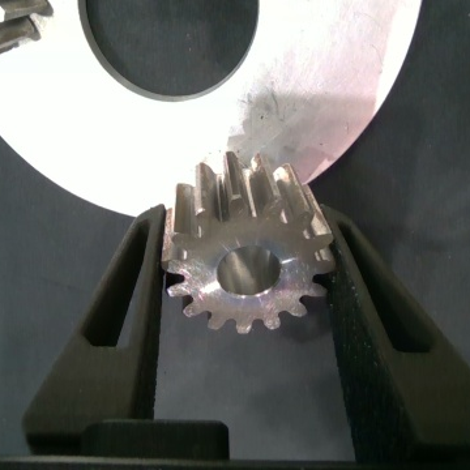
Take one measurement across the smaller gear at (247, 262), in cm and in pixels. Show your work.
Actual span: about 4.8 cm
Opposite edges: (240, 332), (259, 157)
Apparent span = sqrt((259 - 240)^2 + (332 - 157)^2) = 176 px
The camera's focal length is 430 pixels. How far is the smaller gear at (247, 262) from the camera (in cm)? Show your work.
Depth = focal length * actual span / apparent span = 430 * 4.8 / 176 = 11.7 cm
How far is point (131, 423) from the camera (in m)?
0.062
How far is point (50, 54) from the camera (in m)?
0.127
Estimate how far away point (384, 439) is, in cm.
7.4
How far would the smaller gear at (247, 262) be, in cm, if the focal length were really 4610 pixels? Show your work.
Depth = focal length * actual span / apparent span = 4610 * 4.8 / 176 = 125.7 cm
